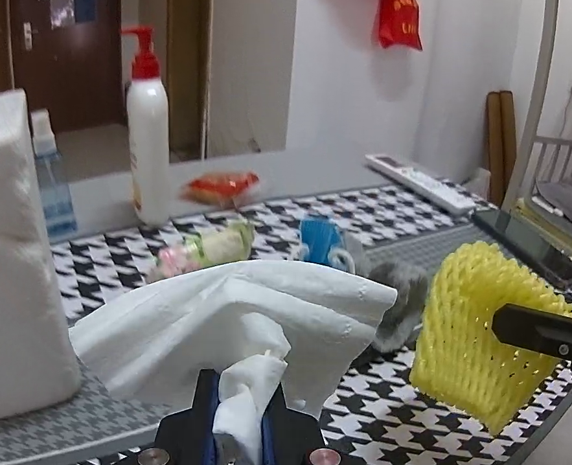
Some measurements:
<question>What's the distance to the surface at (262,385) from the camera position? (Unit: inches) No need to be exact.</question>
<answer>4</answer>
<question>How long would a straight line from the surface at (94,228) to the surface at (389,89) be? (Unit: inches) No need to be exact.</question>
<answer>62</answer>
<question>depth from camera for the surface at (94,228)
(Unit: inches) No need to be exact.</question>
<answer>15</answer>
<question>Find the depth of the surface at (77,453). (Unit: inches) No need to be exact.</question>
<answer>7</answer>
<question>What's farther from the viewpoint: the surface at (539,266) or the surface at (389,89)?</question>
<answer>surface at (389,89)</answer>
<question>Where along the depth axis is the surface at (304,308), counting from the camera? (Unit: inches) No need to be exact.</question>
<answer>5</answer>
